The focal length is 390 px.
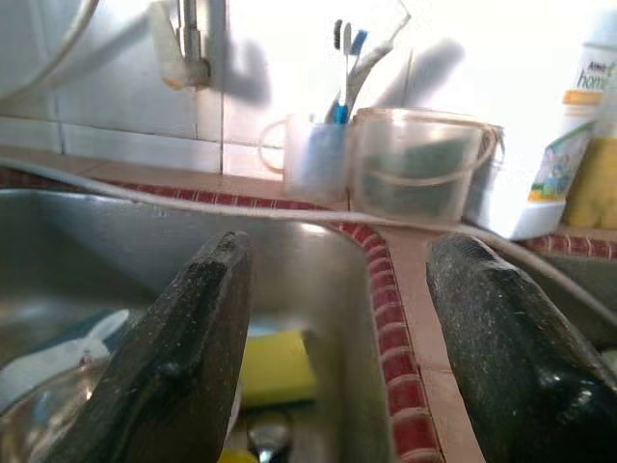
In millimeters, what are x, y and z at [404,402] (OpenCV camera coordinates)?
(44, 79, 174)

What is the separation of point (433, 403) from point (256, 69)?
0.35 meters

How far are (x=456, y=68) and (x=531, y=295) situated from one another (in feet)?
1.23

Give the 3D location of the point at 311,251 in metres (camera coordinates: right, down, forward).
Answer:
(0.004, 0.022, 0.359)

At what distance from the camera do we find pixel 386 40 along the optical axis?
1.012ft

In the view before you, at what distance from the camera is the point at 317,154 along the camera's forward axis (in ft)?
1.20

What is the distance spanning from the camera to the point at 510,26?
1.203 feet

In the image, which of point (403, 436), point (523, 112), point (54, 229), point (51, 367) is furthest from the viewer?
point (54, 229)

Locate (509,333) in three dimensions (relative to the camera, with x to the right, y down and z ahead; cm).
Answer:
(3.4, 1.8, 6.4)

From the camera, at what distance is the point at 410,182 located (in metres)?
0.32

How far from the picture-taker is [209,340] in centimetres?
6.2

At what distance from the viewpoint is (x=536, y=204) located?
0.33 m

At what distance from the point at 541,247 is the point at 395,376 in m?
0.24

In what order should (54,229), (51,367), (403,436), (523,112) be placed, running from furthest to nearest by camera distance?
1. (54,229)
2. (523,112)
3. (51,367)
4. (403,436)

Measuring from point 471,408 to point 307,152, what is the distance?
0.31 meters

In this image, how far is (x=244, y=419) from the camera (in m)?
0.32

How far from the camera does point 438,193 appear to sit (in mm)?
321

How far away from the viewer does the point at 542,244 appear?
14.00 inches

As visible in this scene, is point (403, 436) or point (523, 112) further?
point (523, 112)

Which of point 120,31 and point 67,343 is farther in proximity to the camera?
point 120,31

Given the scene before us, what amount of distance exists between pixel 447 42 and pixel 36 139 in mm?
459

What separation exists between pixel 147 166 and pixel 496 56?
1.263 ft

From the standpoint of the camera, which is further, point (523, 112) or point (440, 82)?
point (440, 82)
